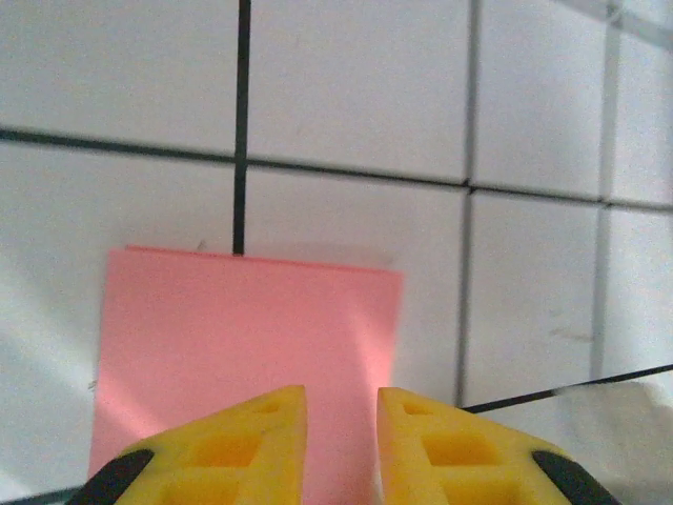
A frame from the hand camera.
Along the approach direction, how far is the paper at (242,337) past the fingertips? Answer: 4.4 cm
Which side of the fingers is the paper at (242,337) on, and how far over? Answer: left: 3.3 cm
